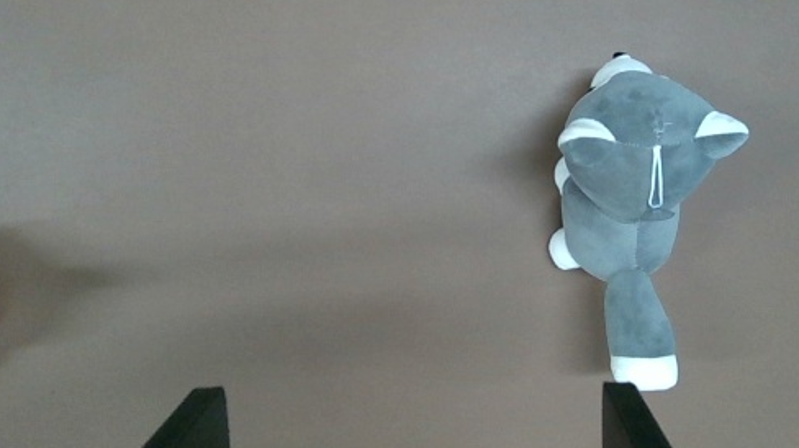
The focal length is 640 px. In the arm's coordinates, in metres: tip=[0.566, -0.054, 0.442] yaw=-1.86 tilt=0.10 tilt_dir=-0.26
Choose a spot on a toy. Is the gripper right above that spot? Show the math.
Toy: at (641, 139)
Where the gripper would land: (444, 216)
Gap right in the image ≈ 0.145 m
Gap up in the image ≈ 0.069 m
Image right, in the arm's axes = (cos(yaw), sin(yaw)) = (cos(-1.86), sin(-1.86)) = (-0.285, -0.958)
Image up, in the arm's axes = (-sin(yaw), cos(yaw)) = (0.958, -0.285)
Move = gap right * image right + gap up * image up = 0.145 * (-0.285, -0.958) + 0.069 * (0.958, -0.285) = (0.025, -0.159) m
Target = tip + move = (0.566, -0.054) + (0.025, -0.159) = (0.591, -0.213) m
Distance to move = sqrt(0.025^2 + (-0.159)^2) = 0.161 m
Lined up (within 0.02 m)? 0.161 >= 0.02, so no
